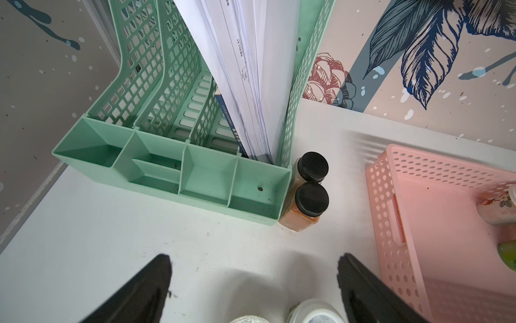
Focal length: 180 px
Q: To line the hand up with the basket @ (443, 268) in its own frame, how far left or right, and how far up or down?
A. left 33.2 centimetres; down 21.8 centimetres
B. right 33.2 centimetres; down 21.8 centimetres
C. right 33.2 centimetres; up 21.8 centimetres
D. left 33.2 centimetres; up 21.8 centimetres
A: B
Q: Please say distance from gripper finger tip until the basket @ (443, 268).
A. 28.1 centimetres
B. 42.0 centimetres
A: B
